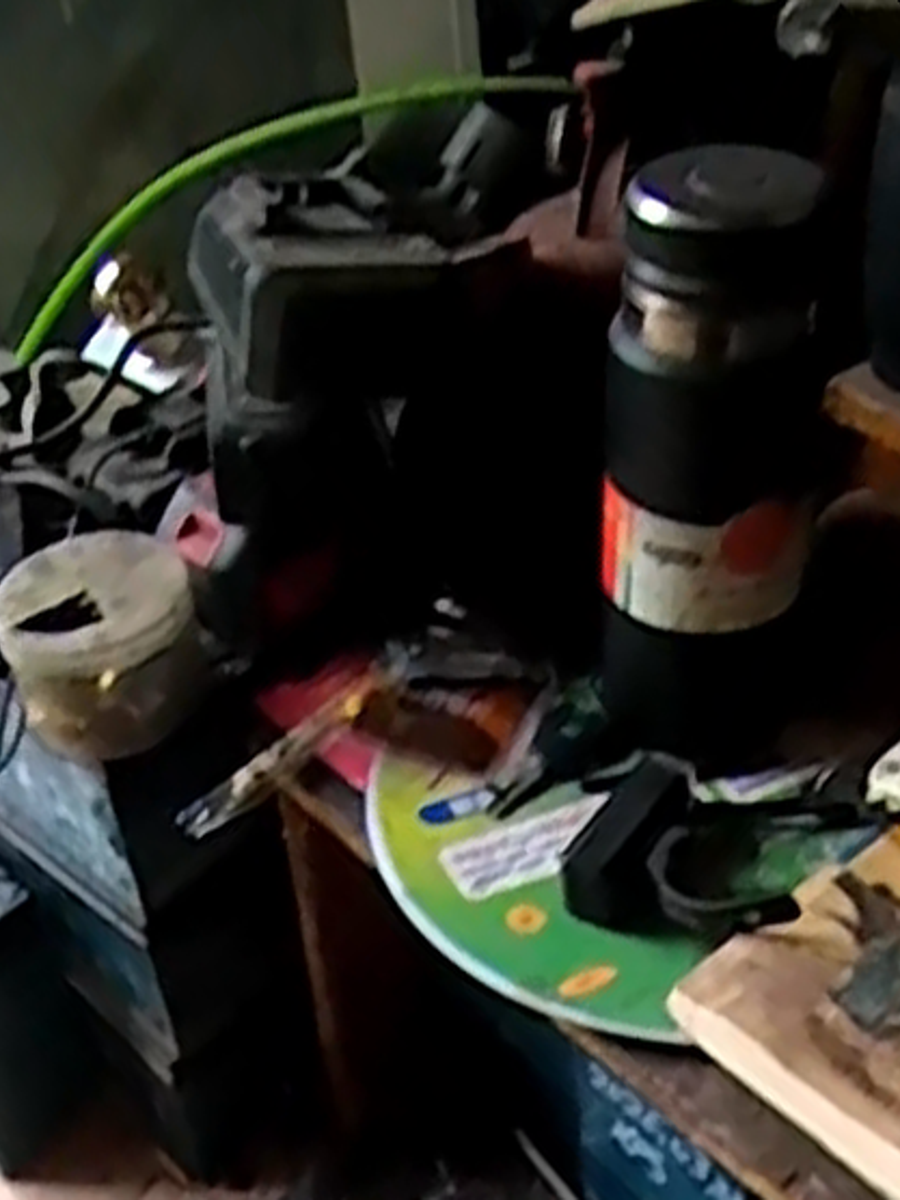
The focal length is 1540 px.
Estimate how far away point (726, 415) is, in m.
0.55
